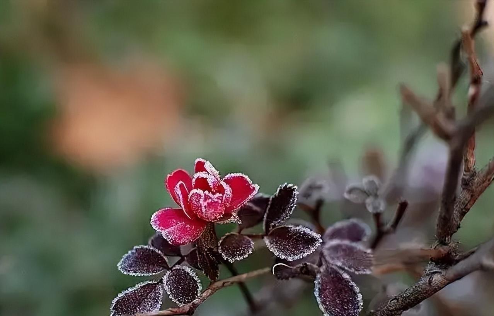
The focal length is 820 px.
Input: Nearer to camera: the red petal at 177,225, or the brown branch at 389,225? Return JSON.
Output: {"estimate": "red petal"}
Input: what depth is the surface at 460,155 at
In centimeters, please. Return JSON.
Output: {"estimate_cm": 23.7}
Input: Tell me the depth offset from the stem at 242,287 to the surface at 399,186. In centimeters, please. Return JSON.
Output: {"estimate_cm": 5.8}
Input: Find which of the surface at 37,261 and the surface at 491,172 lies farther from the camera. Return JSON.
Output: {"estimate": "surface at 37,261"}
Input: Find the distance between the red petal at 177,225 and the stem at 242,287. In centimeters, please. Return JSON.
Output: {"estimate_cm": 5.4}
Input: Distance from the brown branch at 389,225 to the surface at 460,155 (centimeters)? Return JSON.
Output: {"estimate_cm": 4.3}
